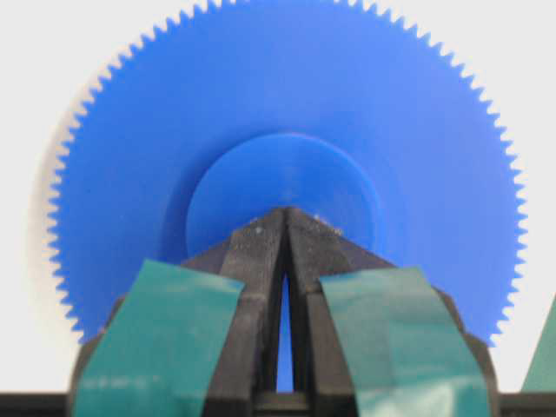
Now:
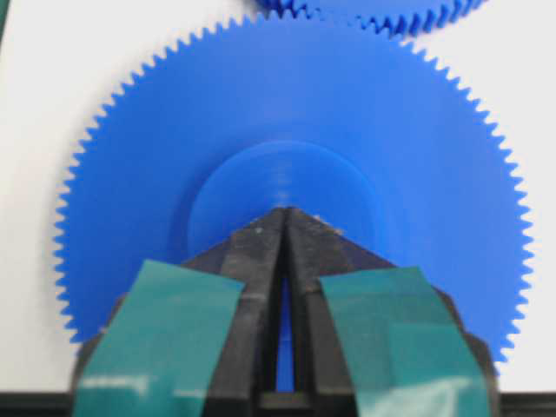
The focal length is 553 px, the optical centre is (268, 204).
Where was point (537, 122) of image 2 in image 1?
out of view
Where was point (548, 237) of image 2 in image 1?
out of view
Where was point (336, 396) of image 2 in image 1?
on the gripper
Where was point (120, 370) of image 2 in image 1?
on the gripper
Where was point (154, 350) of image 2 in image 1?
on the gripper
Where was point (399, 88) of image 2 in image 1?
out of view
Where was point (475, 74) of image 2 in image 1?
out of view
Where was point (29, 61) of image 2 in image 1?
out of view
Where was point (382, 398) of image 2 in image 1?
on the gripper
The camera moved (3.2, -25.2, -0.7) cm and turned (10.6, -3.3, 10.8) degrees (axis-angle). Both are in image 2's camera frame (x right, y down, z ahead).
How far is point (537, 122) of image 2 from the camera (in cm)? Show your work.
Match in image 1: out of view, so can't triangulate
Estimated depth ~ 14.2 cm
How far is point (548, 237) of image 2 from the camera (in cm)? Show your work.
Match in image 1: out of view, so can't triangulate
Estimated depth ~ 14.3 cm
